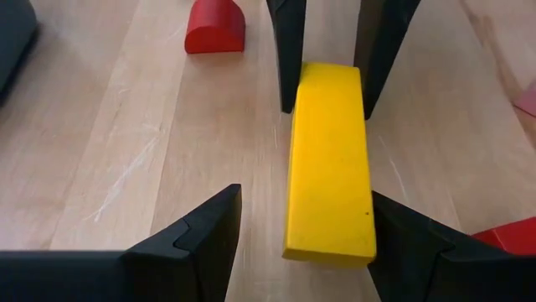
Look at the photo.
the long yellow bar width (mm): 24
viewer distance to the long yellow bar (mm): 73
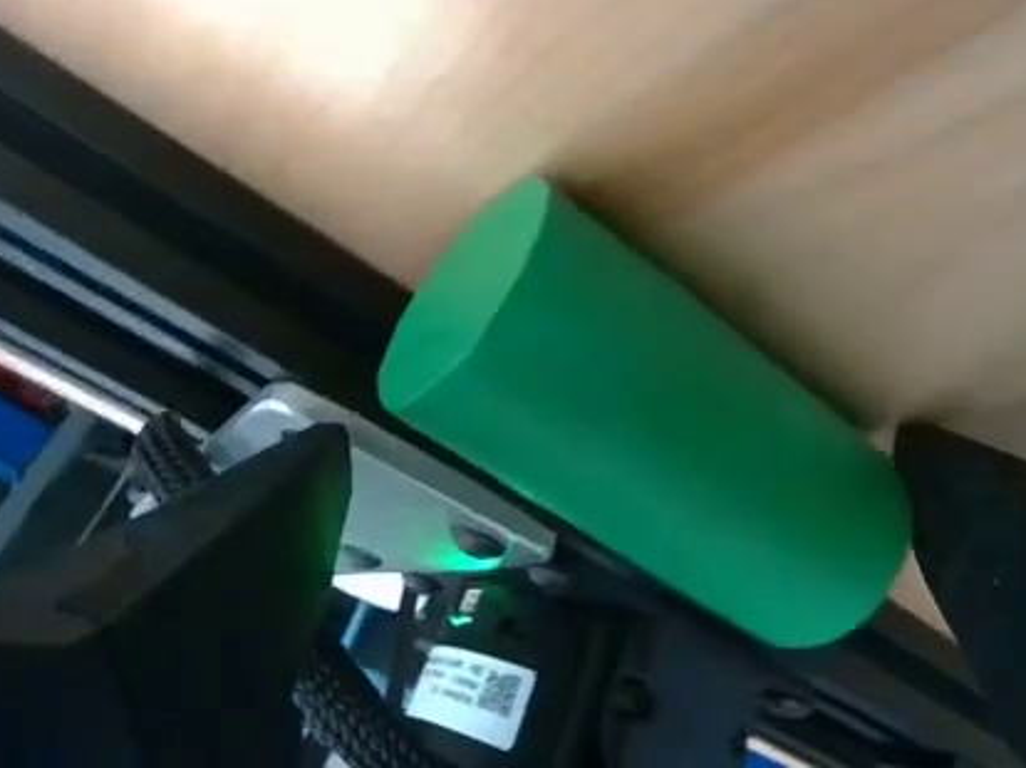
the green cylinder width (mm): 28
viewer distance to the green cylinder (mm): 78
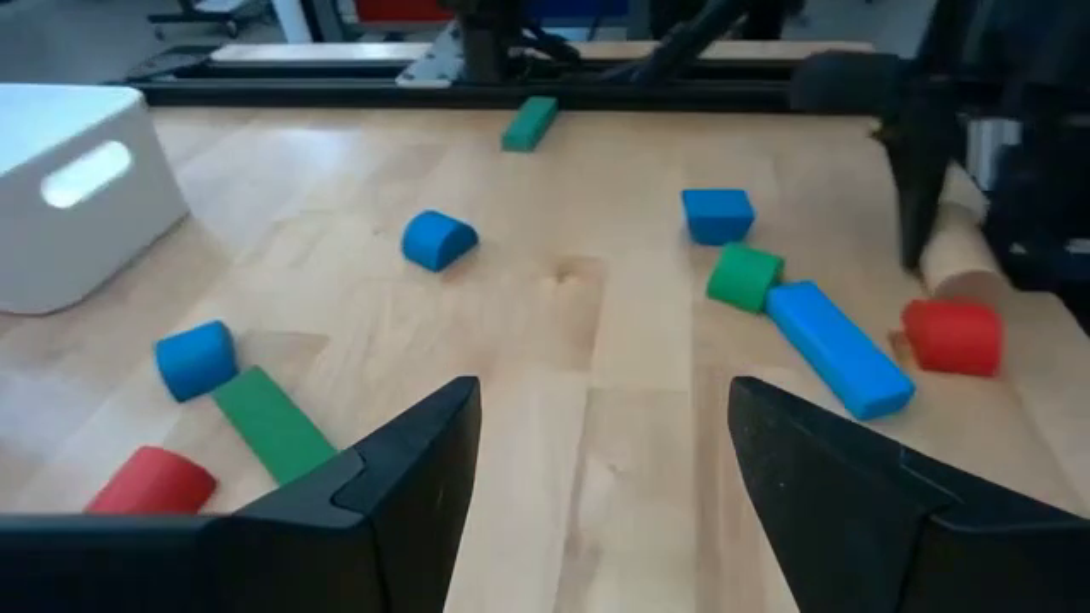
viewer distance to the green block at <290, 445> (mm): 225
